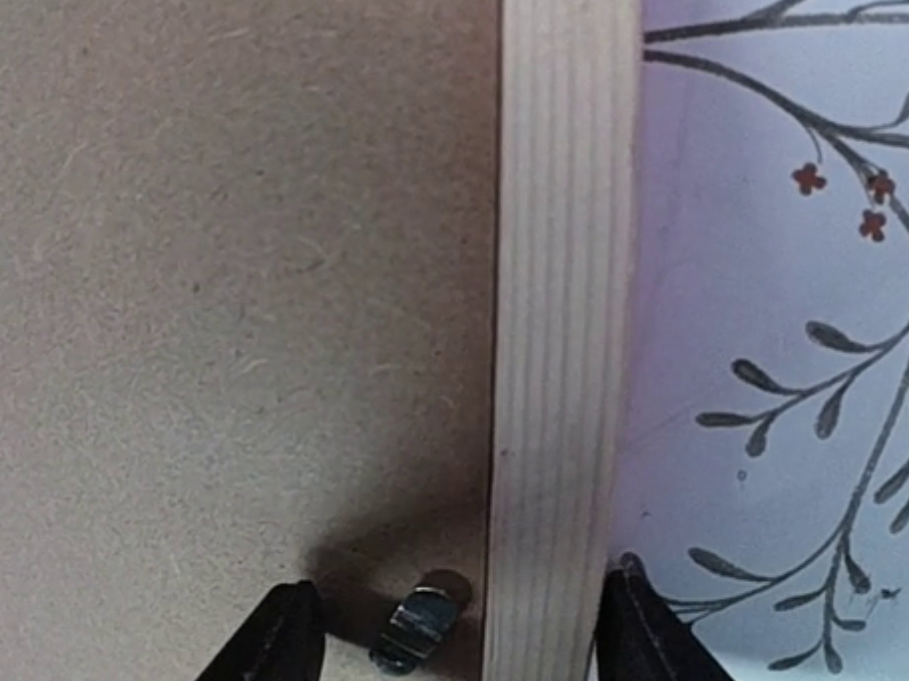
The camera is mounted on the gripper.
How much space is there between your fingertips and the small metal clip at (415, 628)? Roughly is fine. 1 cm away.
